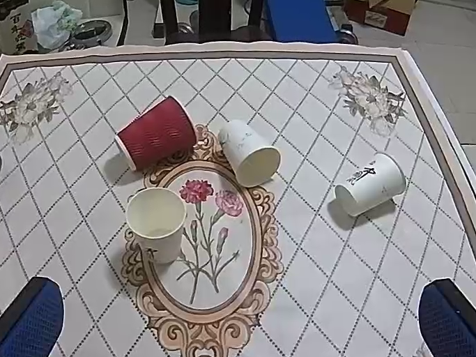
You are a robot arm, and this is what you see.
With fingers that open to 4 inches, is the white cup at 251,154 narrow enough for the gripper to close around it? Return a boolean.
True

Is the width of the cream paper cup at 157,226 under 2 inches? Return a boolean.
False

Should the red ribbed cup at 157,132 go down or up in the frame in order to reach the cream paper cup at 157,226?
Down.

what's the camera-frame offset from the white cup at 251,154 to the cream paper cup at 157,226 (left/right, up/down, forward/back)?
Left by 4.5 inches, then down by 3.4 inches, then back by 3.6 inches.

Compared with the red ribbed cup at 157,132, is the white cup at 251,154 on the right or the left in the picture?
Right.

